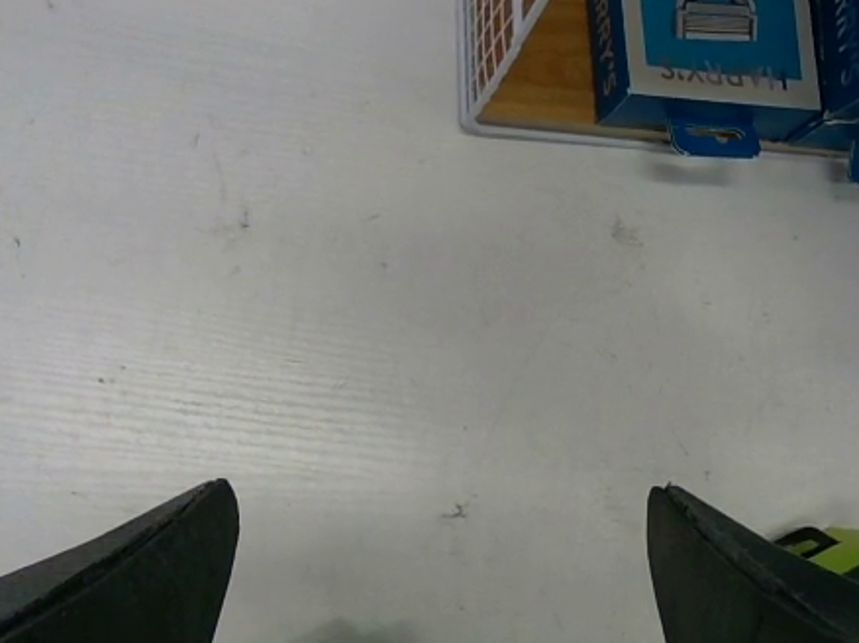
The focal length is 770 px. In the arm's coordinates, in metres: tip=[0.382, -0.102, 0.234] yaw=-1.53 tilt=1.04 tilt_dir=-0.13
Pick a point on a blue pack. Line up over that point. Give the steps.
Blue pack: pixel (699, 12)
Where the gripper would land: (335, 504)
Offset right in the image ~ 0.161 m
Offset up in the image ~ 0.241 m
Image right, in the arm's axes = (cos(yaw), sin(yaw)) = (cos(-1.53), sin(-1.53)) = (0.041, -0.999)
Image up, in the arm's axes = (-sin(yaw), cos(yaw)) = (0.999, 0.041)
Move = offset right * image right + offset up * image up = 0.161 * (0.041, -0.999) + 0.241 * (0.999, 0.041) = (0.247, -0.151) m
Target = tip + move = (0.382, -0.102) + (0.247, -0.151) = (0.629, -0.253) m
Distance to move = sqrt(0.247**2 + (-0.151)**2) = 0.289 m
Lined up already (within 0.02 m)? 0.289 >= 0.02, so no
